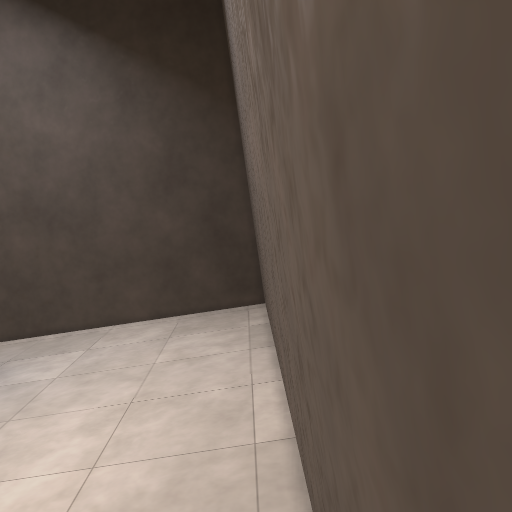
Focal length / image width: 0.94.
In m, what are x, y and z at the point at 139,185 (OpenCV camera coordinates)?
(-0.674, -0.408, 2.790)

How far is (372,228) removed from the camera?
17.4 cm

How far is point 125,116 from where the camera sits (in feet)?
9.024

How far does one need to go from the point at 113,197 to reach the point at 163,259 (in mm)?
458

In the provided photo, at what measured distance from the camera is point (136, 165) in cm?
277.9

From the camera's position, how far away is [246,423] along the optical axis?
1301 mm

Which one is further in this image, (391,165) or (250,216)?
(250,216)

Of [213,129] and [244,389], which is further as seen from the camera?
[213,129]

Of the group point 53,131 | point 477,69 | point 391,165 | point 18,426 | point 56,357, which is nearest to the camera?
point 477,69

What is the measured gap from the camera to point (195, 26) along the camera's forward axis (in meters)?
2.713

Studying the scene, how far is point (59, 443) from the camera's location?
134.5 centimetres

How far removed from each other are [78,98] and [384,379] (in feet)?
9.553

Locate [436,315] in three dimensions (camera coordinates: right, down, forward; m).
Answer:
(0.046, 0.015, 0.124)

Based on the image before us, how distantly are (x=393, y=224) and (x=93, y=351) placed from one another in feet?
7.768

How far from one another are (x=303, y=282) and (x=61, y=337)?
2604 millimetres

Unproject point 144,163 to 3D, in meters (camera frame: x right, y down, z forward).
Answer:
(-0.642, -0.533, 2.779)

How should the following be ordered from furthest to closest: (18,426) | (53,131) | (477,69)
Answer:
1. (53,131)
2. (18,426)
3. (477,69)

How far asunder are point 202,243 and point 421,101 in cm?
274.1

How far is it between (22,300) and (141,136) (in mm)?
1189

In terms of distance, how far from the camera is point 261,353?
6.240ft

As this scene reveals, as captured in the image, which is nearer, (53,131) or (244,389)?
(244,389)

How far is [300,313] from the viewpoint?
530 millimetres

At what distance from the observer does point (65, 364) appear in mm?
2158
